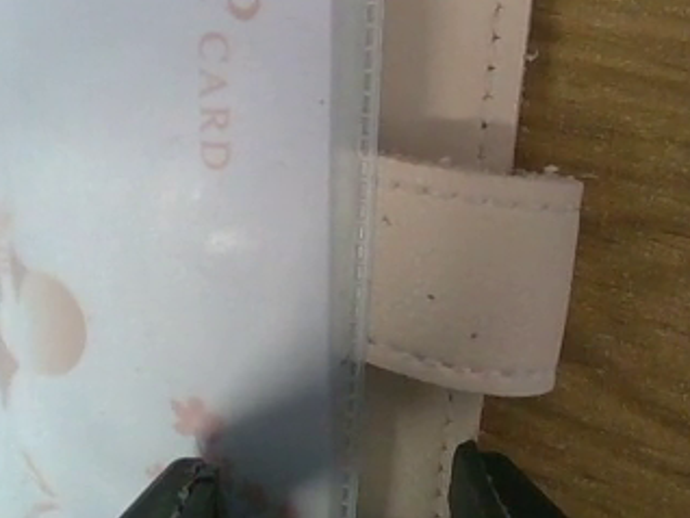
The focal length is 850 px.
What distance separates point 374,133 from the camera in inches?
3.40

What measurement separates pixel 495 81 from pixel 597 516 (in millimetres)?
49

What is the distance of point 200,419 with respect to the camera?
9.6 centimetres

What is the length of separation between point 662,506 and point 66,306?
0.07 m

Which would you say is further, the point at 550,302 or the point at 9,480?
the point at 9,480

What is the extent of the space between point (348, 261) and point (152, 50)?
30 mm

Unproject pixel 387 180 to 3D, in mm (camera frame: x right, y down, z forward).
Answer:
(4, -8, 86)

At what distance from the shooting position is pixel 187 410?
3.80 inches

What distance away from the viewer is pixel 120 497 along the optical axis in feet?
0.34

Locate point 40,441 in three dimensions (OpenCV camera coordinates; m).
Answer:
(-0.037, 0.022, 0.104)

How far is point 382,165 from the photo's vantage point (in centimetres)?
8.6

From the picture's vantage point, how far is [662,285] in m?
0.09

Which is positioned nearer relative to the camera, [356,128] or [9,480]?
[356,128]

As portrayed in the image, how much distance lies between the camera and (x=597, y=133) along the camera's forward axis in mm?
88

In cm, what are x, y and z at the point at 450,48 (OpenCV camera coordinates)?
(1.1, -2.2, 8.6)

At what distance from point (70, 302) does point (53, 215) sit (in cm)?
1.0

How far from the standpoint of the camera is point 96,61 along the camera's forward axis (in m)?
0.09

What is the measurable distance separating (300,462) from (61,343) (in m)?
0.03

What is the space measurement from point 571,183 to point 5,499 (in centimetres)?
7.9

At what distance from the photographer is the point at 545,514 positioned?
0.08 meters
